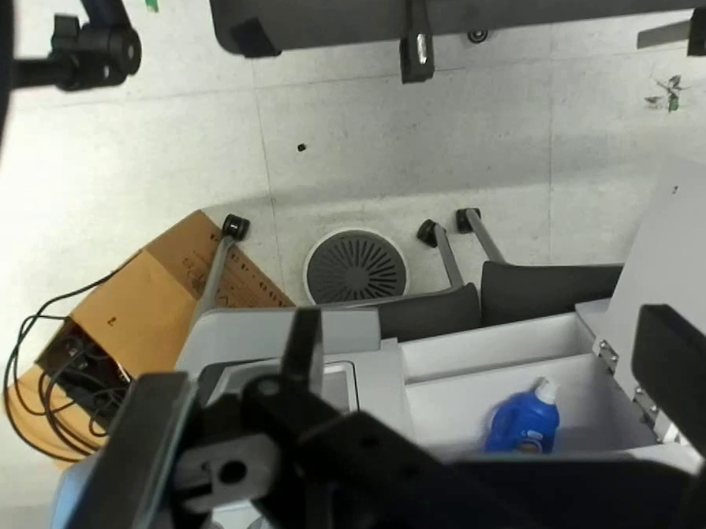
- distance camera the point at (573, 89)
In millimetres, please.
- 1179 millimetres.
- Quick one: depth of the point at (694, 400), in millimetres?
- 129 millimetres.
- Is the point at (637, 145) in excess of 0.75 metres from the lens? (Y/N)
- Y.
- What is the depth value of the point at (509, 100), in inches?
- 46.9 inches.
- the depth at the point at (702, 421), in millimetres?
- 126 millimetres.
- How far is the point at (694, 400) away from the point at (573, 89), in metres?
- 1.183 metres.
